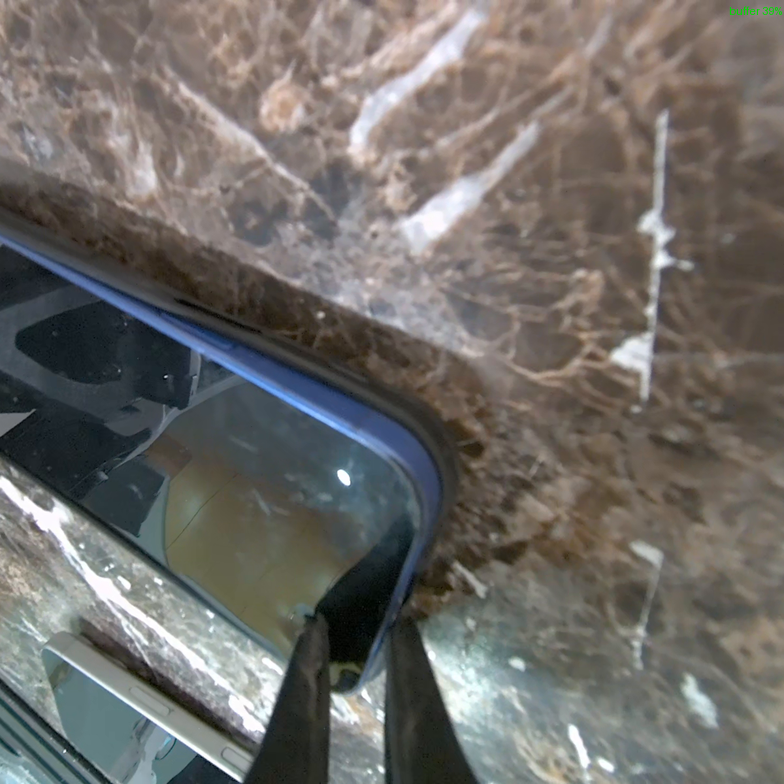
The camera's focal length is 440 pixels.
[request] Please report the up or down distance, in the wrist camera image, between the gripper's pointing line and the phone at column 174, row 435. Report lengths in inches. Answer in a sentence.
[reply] In the tool frame, the up-or-down offset from the tool line to the phone at column 174, row 435 is 1.4 in up.
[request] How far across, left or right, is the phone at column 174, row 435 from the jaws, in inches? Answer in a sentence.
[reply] Measured left/right from the fingertips, the phone at column 174, row 435 sits 1.5 in to the left.
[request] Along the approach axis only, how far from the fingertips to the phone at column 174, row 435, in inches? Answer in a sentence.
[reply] The approach-axis offset between the TCP and the phone at column 174, row 435 is 0.8 in.
